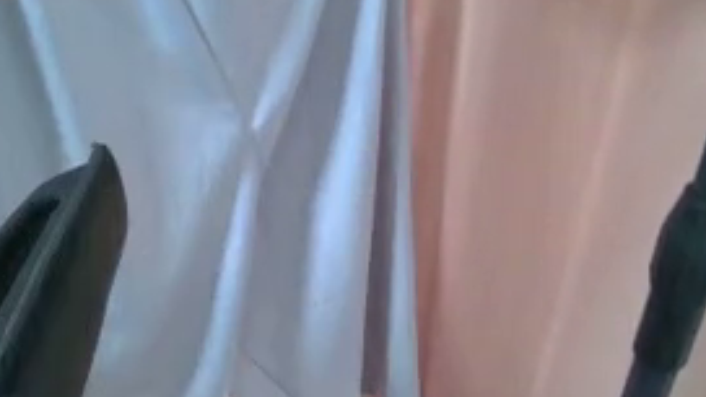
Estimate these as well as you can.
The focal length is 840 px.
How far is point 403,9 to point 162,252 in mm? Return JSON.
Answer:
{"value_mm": 267}
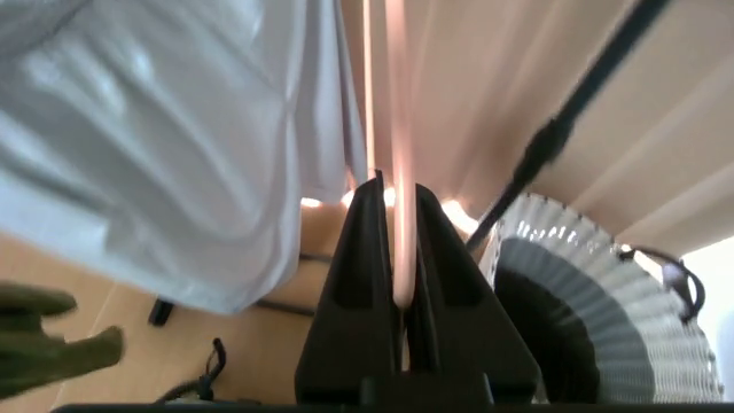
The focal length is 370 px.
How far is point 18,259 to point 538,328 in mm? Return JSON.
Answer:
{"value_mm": 1432}
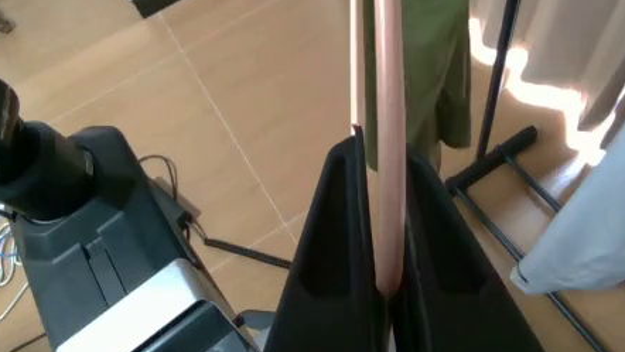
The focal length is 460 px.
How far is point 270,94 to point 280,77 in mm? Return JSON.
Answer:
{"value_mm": 73}
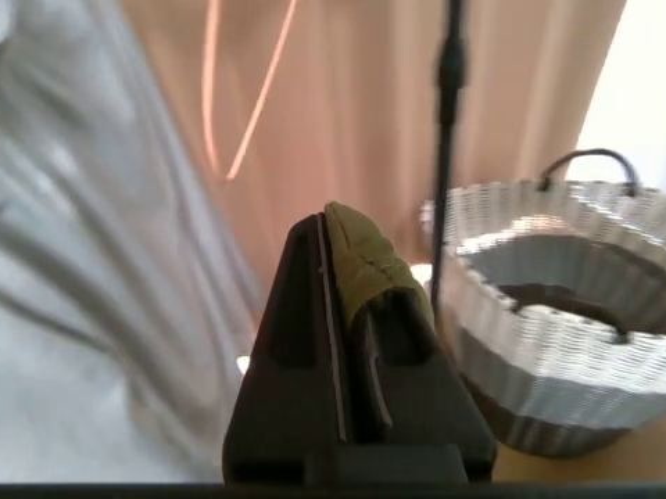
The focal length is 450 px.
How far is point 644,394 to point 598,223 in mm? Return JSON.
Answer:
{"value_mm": 311}
